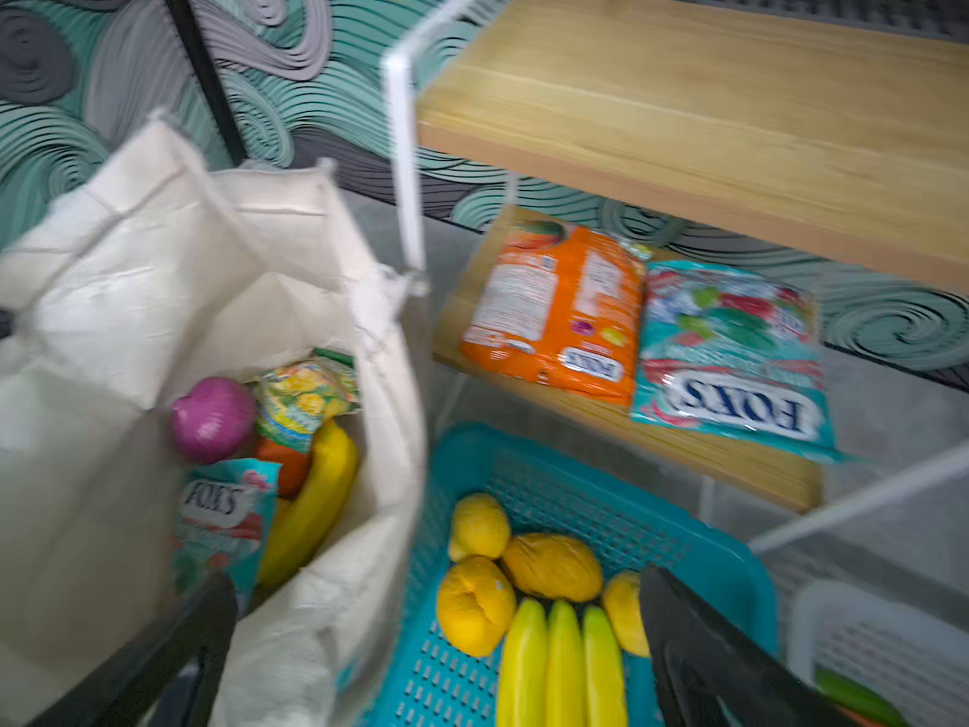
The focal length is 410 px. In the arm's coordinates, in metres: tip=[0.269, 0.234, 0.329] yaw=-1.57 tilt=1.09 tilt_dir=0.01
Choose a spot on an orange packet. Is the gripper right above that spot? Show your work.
Orange packet: pixel (552, 331)
Where the gripper would land: (435, 647)
Gap right in the picture ≈ 0.094 m
Gap up in the picture ≈ 0.183 m
Picture right, in the arm's axes = (cos(yaw), sin(yaw)) = (cos(-1.57), sin(-1.57)) = (0.001, -1.000)
Picture up, in the arm's axes = (-sin(yaw), cos(yaw)) = (1.000, 0.001)
Move = gap right × picture right + gap up × picture up = 0.094 × (0.001, -1.000) + 0.183 × (1.000, 0.001) = (0.183, -0.094) m
Goal = tip + move = (0.269, 0.234) + (0.183, -0.094) = (0.452, 0.140) m
Distance to move = √(0.183² + (-0.094)²) = 0.206 m
Lined up (within 0.02 m)? 0.206 ≥ 0.02, so no
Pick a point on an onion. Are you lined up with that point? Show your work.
Onion: pixel (213, 415)
Where the gripper would land: (435, 647)
Gap right in the picture ≈ -0.192 m
Gap up in the picture ≈ 0.159 m
Picture right, in the arm's axes = (cos(yaw), sin(yaw)) = (cos(-1.57), sin(-1.57)) = (0.001, -1.000)
Picture up, in the arm's axes = (-sin(yaw), cos(yaw)) = (1.000, 0.001)
Move = gap right × picture right + gap up × picture up = -0.192 × (0.001, -1.000) + 0.159 × (1.000, 0.001) = (0.159, 0.192) m
Goal = tip + move = (0.269, 0.234) + (0.159, 0.192) = (0.428, 0.426) m
Distance to move = √(0.159² + 0.192²) = 0.249 m
Lined up (within 0.02 m)? 0.249 ≥ 0.02, so no
